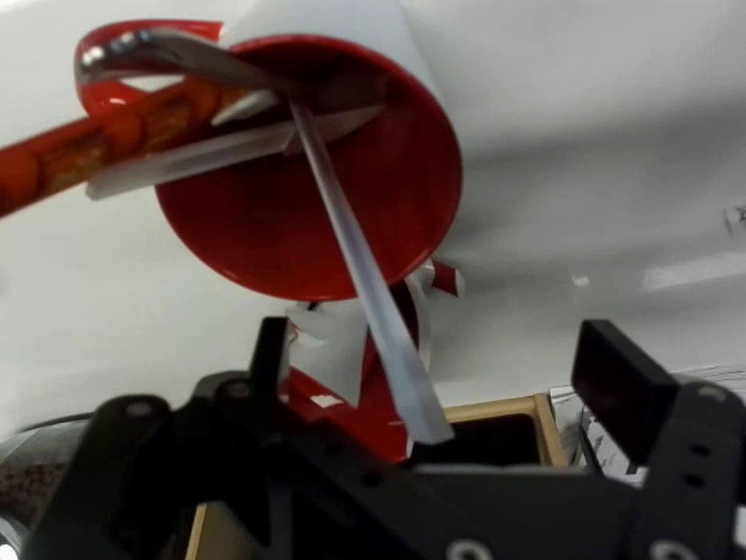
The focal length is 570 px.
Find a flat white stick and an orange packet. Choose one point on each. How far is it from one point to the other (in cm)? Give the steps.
Flat white stick: pixel (187, 162), depth ≈ 15.3 cm
Orange packet: pixel (0, 182), depth ≈ 10.7 cm
Offset in the image plane ≈ 2.8 cm
Depth offset = 15.3 - 10.7 = 4.6 cm
Distance = √(offset in the image plane² + depth offset²) = √(2.8² + 4.6²) = 5.4 cm
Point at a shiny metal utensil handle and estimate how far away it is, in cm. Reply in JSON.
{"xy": [172, 53], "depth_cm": 11.2}
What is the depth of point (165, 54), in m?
0.111
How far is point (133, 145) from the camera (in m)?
0.131
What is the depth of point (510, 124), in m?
0.265
